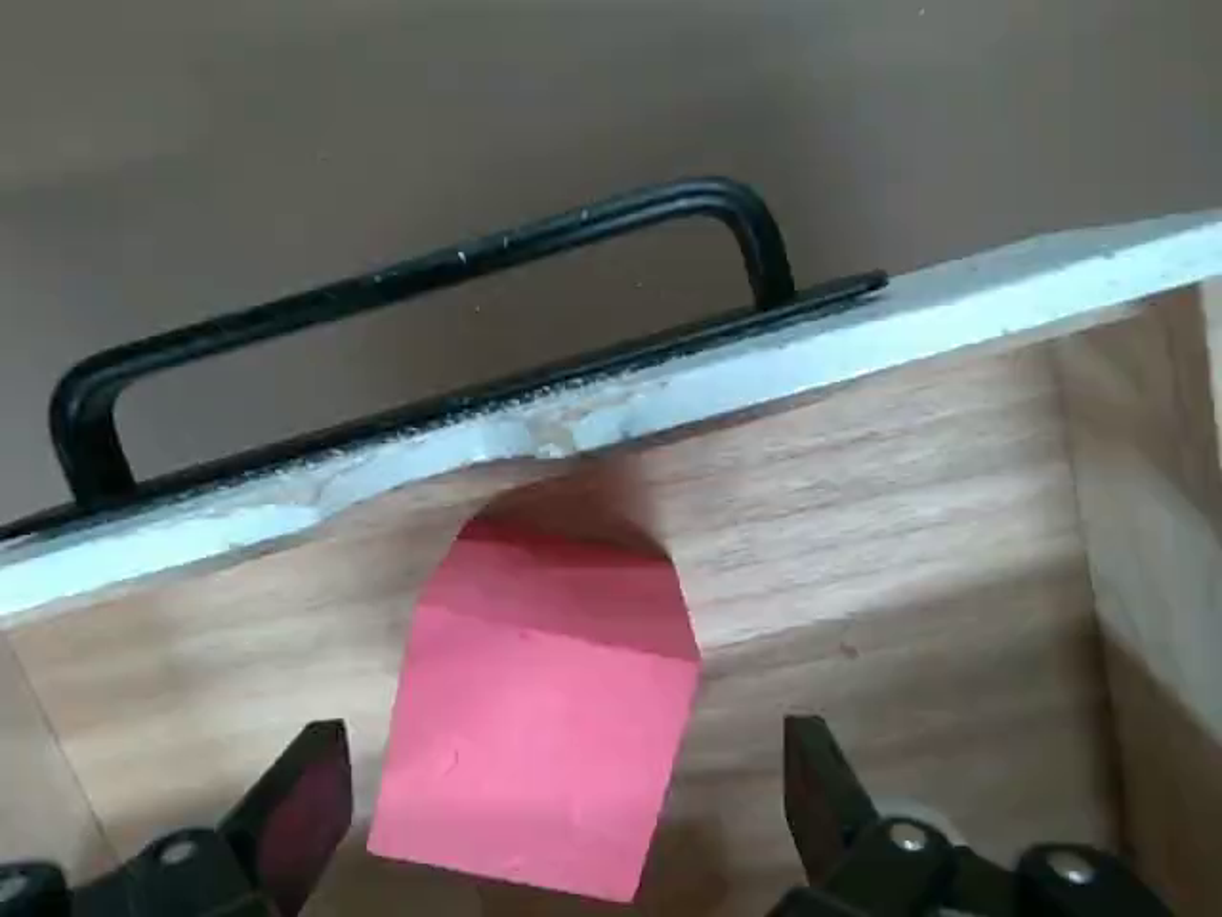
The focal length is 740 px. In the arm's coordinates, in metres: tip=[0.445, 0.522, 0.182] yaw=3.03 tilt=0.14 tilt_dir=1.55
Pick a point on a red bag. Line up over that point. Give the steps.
Red bag: pixel (539, 734)
Spot straight below the gripper: (573, 720)
Gap right in the image ≈ -0.006 m
Gap up in the image ≈ 0.002 m
Image right, in the arm's axes = (cos(yaw), sin(yaw)) = (cos(3.03), sin(3.03)) = (-0.994, 0.111)
Image up, in the arm's axes = (-sin(yaw), cos(yaw)) = (-0.111, -0.994)
Move = gap right × image right + gap up × image up = -0.006 × (-0.994, 0.111) + 0.002 × (-0.111, -0.994) = (0.006, -0.003) m
New position = tip + move = (0.445, 0.522) + (0.006, -0.003) = (0.451, 0.519) m
Length of the move = √(0.006² + (-0.003)²) = 0.007 m
Lined up before moving (within 0.02 m)? 0.007 < 0.02, so yes
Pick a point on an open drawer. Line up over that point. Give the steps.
Open drawer: pixel (898, 497)
Spot straight below the gripper: (573, 720)
Gap right in the image ≈ 0.090 m
Gap up in the image ≈ 0.029 m
Image right, in the arm's axes = (cos(yaw), sin(yaw)) = (cos(3.03), sin(3.03)) = (-0.994, 0.111)
Image up, in the arm's axes = (-sin(yaw), cos(yaw)) = (-0.111, -0.994)
Move = gap right × image right + gap up × image up = 0.090 × (-0.994, 0.111) + 0.029 × (-0.111, -0.994) = (-0.093, -0.019) m
New position = tip + move = (0.445, 0.522) + (-0.093, -0.019) = (0.352, 0.503) m
Length of the move = √((-0.093)² + (-0.019)²) = 0.095 m
Lined up before moving (within 0.02 m)? 0.095 ≥ 0.02, so no
